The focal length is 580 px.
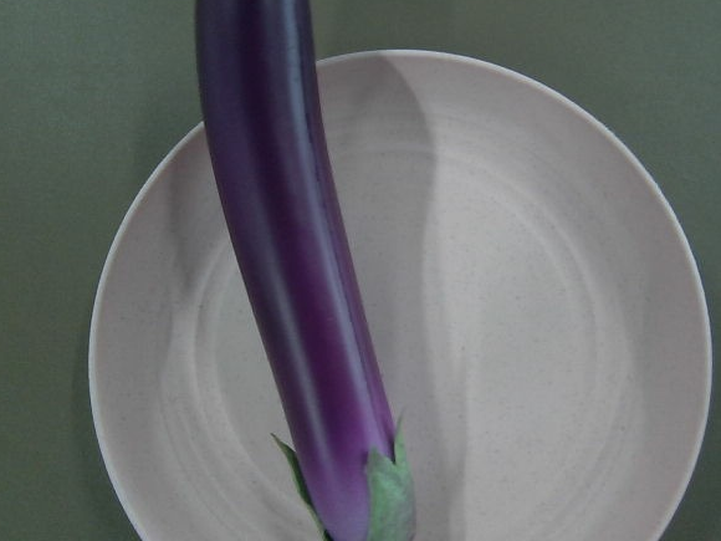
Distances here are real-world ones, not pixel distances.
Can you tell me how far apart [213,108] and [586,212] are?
14.5 cm

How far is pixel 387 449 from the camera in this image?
0.190 meters

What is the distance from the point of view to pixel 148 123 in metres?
0.262

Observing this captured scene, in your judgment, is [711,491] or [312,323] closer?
[312,323]

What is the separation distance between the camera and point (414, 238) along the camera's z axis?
0.239 m

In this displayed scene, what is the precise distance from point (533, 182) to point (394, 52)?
0.075 m

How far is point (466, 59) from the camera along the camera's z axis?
221mm

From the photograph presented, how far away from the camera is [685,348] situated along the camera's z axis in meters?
0.206

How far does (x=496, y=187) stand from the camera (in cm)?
23.7

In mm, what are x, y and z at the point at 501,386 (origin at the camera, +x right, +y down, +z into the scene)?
(56, 46, 229)

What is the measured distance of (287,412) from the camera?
19.3cm

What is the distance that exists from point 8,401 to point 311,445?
0.152 meters

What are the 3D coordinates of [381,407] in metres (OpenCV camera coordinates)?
(0.007, 0.046, 0.193)

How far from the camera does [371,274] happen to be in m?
0.238

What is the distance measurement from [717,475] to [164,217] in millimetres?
237

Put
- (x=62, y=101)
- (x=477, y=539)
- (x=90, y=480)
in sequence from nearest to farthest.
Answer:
1. (x=477, y=539)
2. (x=90, y=480)
3. (x=62, y=101)

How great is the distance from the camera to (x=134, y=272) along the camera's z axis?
0.226 m

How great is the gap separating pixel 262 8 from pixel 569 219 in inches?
5.46

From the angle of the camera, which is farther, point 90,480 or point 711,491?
point 90,480

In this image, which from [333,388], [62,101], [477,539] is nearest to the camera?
[333,388]

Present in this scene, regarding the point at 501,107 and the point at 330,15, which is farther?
the point at 330,15

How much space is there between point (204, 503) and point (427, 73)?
18.7cm

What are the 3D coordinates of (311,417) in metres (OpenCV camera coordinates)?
(-0.016, 0.047, 0.186)
